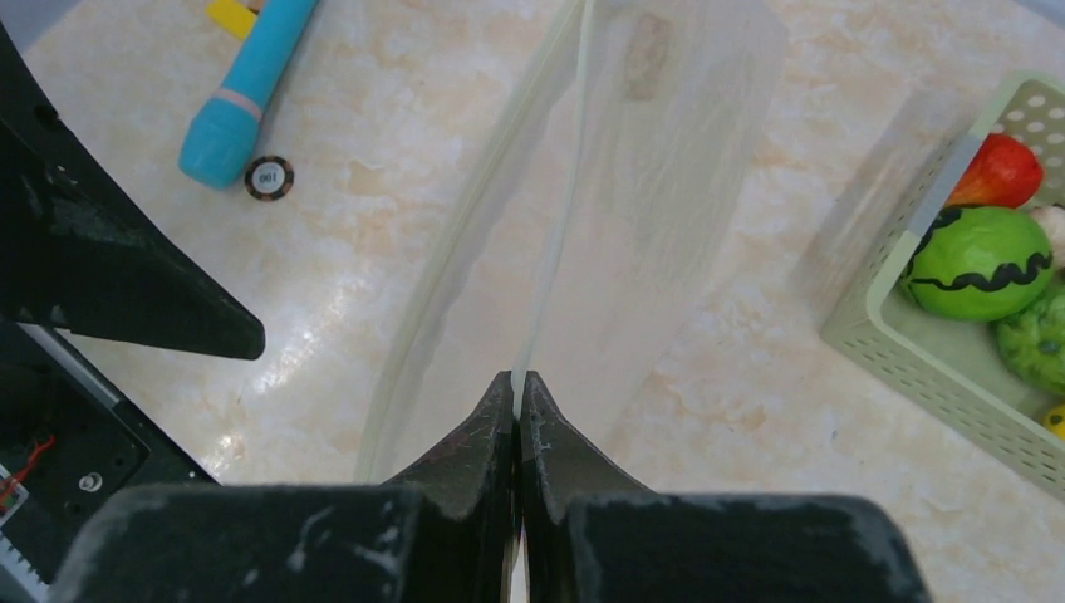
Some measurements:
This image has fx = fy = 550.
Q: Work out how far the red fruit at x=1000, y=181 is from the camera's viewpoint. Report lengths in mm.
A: It's about 366 mm away.
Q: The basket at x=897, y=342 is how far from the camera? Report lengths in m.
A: That's 0.316 m.
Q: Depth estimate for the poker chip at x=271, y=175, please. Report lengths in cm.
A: About 43.9 cm from the camera.
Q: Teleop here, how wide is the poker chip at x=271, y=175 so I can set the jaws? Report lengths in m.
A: 0.040 m or so.
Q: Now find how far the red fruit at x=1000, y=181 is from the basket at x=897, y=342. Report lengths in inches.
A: That's roughly 6.2 in.
